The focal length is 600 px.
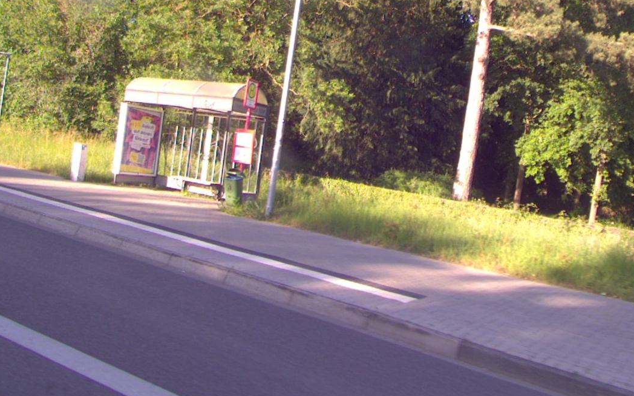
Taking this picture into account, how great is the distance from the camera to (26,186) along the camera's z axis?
13.7 metres

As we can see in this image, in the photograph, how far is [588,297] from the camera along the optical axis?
8.81m

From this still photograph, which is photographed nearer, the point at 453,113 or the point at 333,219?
the point at 333,219

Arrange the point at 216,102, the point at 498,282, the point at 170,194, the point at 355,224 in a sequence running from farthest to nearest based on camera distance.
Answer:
the point at 170,194
the point at 216,102
the point at 355,224
the point at 498,282

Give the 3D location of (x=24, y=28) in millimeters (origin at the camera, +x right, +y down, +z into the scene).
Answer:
(-14409, -8124, 30020)

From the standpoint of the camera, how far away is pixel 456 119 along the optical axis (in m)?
39.9

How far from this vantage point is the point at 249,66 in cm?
3153

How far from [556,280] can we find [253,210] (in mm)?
6772

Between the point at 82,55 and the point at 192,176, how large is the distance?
14976 mm

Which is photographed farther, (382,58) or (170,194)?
(382,58)

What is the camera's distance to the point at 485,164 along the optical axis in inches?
1991

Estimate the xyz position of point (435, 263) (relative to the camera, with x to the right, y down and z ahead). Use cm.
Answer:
(208, 110, 1036)

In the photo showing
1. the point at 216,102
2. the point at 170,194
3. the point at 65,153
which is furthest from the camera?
the point at 65,153

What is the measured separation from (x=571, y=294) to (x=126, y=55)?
29.1m

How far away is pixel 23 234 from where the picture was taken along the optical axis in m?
8.70

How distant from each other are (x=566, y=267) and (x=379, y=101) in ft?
99.4

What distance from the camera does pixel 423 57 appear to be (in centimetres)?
3991

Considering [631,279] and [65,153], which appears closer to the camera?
[631,279]

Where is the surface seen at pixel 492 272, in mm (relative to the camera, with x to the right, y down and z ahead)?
(3000, 1224, 10074)

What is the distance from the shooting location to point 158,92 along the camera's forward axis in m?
15.6

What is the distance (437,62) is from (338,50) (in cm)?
717

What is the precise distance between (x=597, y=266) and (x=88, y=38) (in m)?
26.5

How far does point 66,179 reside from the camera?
16.7 meters
